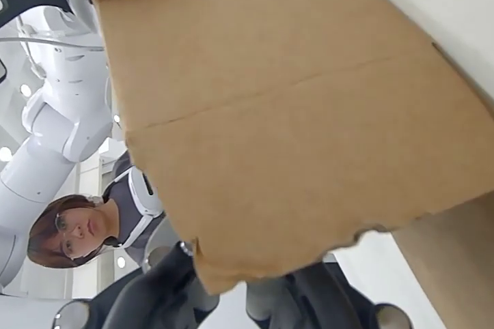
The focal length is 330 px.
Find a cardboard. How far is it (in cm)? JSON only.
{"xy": [291, 116], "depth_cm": 7.4}
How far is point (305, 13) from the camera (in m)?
0.090
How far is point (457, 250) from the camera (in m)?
0.093
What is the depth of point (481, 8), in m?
0.059
